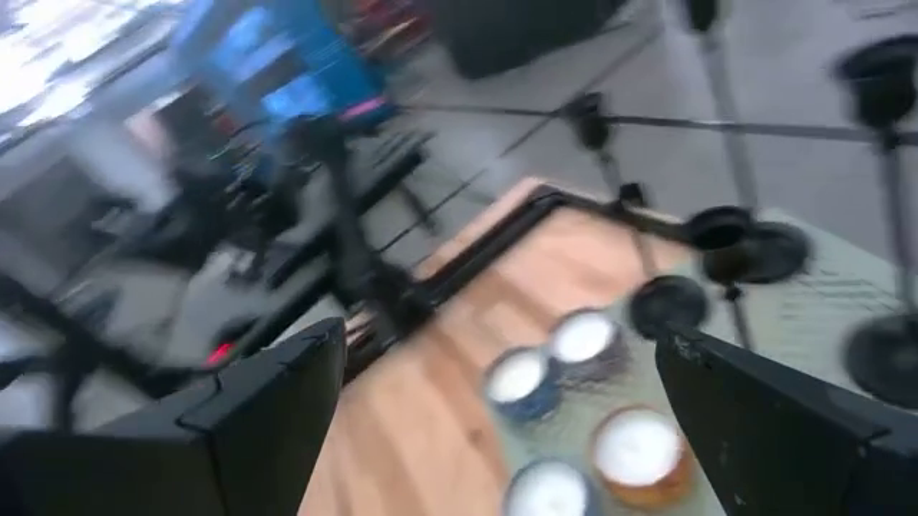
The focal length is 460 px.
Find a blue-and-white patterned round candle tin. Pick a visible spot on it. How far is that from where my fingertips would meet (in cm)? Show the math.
Where the fingertips would meet: pixel (506, 338), depth ~ 10.9 cm
Blue-and-white patterned round candle tin: pixel (521, 374), depth ~ 39.2 cm
Forward = object depth - fingertip depth = 39.2 - 10.9 = 28.3 cm
Right of the fingertips ~ 4.0 cm
Down from the fingertips ~ 7.9 cm
Straight-line distance = sqrt(forward**2 + right**2 + down**2) = sqrt(28.3**2 + 4.0**2 + 7.9**2) = 29.7 cm
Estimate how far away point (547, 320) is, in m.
0.680
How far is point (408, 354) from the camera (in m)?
0.788
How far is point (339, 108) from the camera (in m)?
1.063
